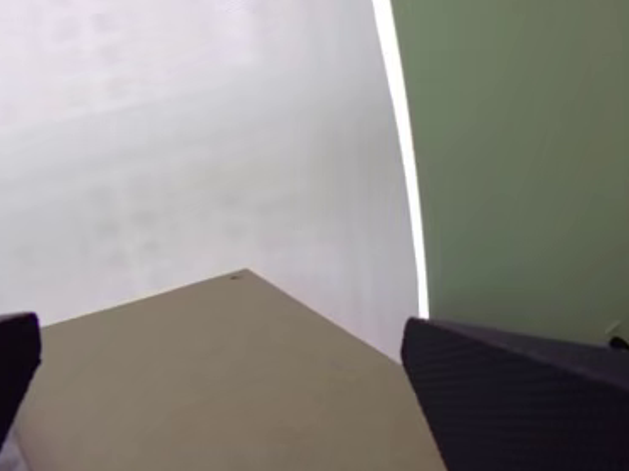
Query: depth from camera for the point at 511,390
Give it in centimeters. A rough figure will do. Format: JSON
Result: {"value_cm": 8}
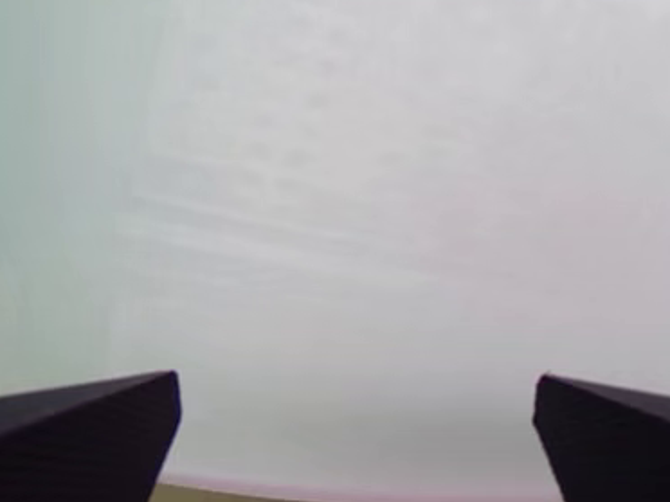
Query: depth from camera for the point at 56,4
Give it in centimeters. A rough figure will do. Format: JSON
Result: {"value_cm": 33}
